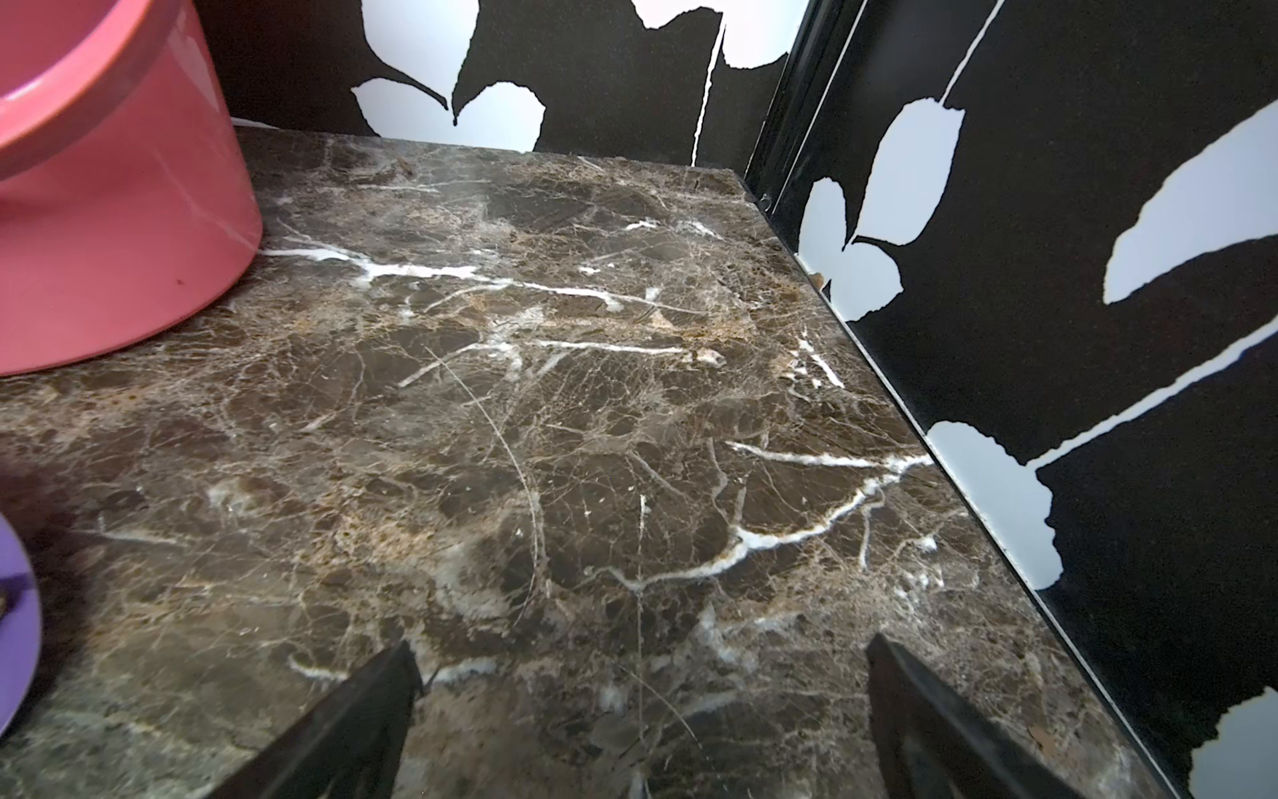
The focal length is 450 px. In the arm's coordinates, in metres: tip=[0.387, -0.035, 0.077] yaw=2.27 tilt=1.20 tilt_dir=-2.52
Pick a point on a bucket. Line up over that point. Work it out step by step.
Bucket: pixel (130, 220)
Spot straight below the gripper: (594, 726)
Offset right in the picture: about -0.183 m
Offset up in the picture: about 0.126 m
Picture right, in the arm's axes = (cos(yaw), sin(yaw)) = (cos(2.27), sin(2.27)) = (-0.644, 0.765)
Picture up, in the arm's axes = (-sin(yaw), cos(yaw)) = (-0.765, -0.644)
Move = offset right * picture right + offset up * picture up = -0.183 * (-0.644, 0.765) + 0.126 * (-0.765, -0.644) = (0.021, -0.221) m
Target = tip + move = (0.387, -0.035) + (0.021, -0.221) = (0.408, -0.256) m
Distance to move = sqrt(0.021^2 + (-0.221)^2) = 0.222 m
Lined up to begin with (within 0.02 m)? 0.222 >= 0.02, so no
